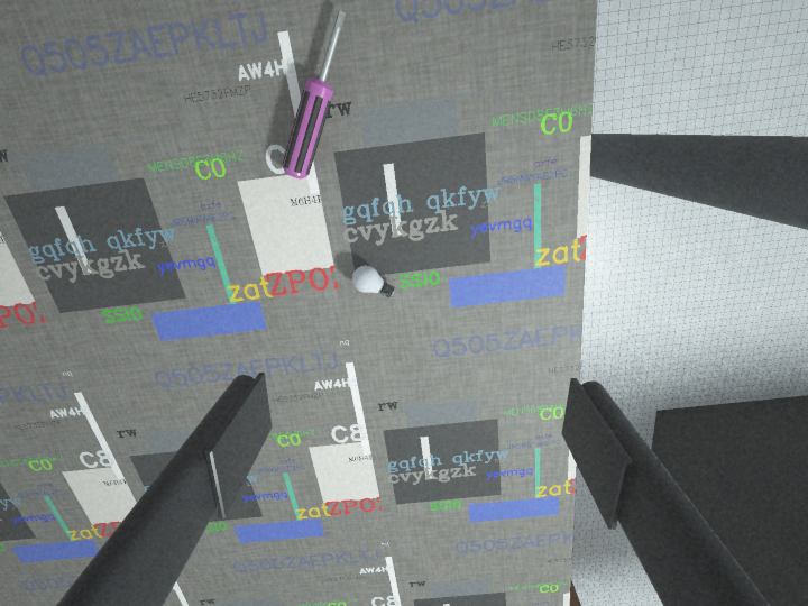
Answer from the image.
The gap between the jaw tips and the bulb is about two hundred twenty-nine millimetres.
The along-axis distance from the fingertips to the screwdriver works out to two hundred nineteen millimetres.
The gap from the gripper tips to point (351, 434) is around three hundred thirty-two millimetres.
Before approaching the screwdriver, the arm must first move seventy-seven millimetres to the left and ninety-one millimetres up.
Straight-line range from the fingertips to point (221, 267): two hundred ninety-five millimetres.
